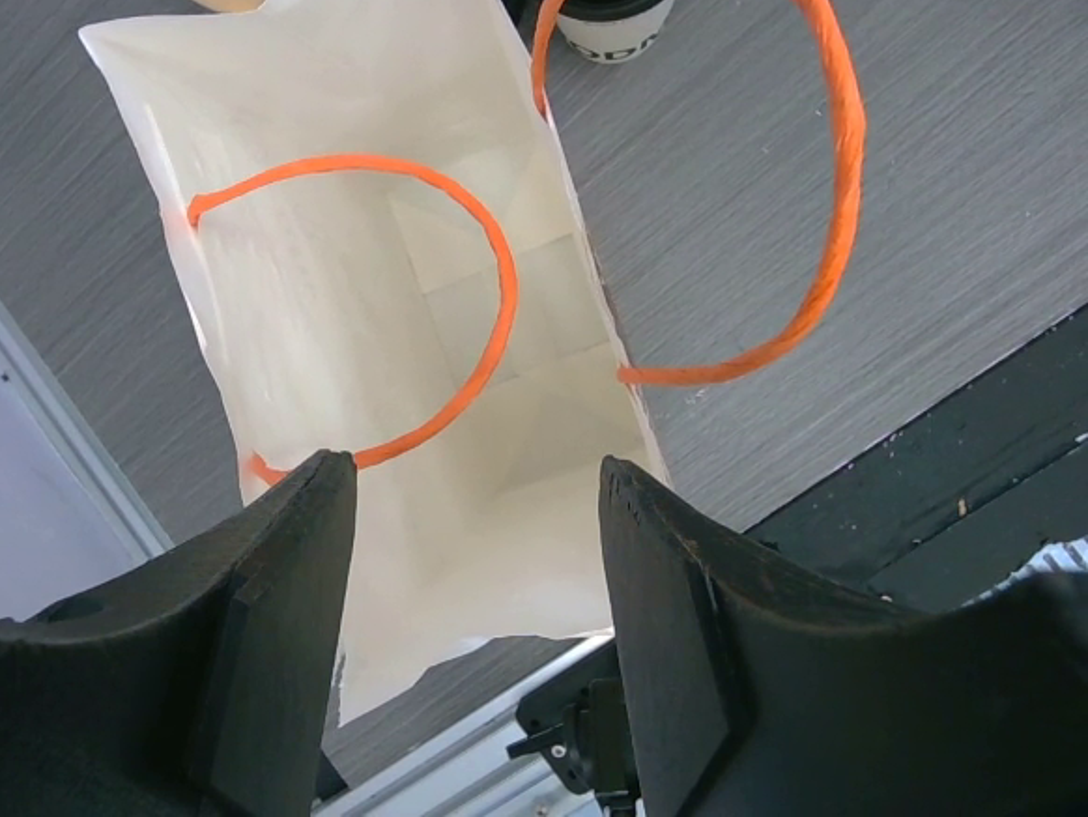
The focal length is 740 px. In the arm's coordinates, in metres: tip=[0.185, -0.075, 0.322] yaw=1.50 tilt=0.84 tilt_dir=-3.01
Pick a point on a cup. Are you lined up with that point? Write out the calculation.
Cup: at (612, 17)
Where the gripper would land if lowered vertically: (588, 372)
Gap right in the image ≈ 0.017 m
Gap up in the image ≈ 0.170 m
Image right, in the arm's axes = (cos(yaw), sin(yaw)) = (cos(1.50), sin(1.50)) = (0.071, 0.997)
Image up, in the arm's axes = (-sin(yaw), cos(yaw)) = (-0.997, 0.071)
Move = gap right · image right + gap up · image up = 0.017 · (0.071, 0.997) + 0.170 · (-0.997, 0.071) = (-0.168, 0.029) m
Goal = tip + move = (0.185, -0.075) + (-0.168, 0.029) = (0.017, -0.046) m
Length of the move = √((-0.168)² + 0.029²) = 0.170 m
Lined up (within 0.02 m)? 0.170 ≥ 0.02, so no
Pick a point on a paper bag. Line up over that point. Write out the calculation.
Paper bag: at (343, 294)
Where the gripper would land if lowered vertically: (588, 372)
Gap right in the image ≈ -0.095 m
Gap up in the image ≈ 0.041 m
Image right, in the arm's axes = (cos(yaw), sin(yaw)) = (cos(1.50), sin(1.50)) = (0.071, 0.997)
Image up, in the arm's axes = (-sin(yaw), cos(yaw)) = (-0.997, 0.071)
Move = gap right · image right + gap up · image up = -0.095 · (0.071, 0.997) + 0.041 · (-0.997, 0.071) = (-0.048, -0.092) m
Goal = tip + move = (0.185, -0.075) + (-0.048, -0.092) = (0.137, -0.167) m
Length of the move = √((-0.048)² + (-0.092)²) = 0.104 m
Lined up to begin with (within 0.02 m)? 0.104 ≥ 0.02, so no
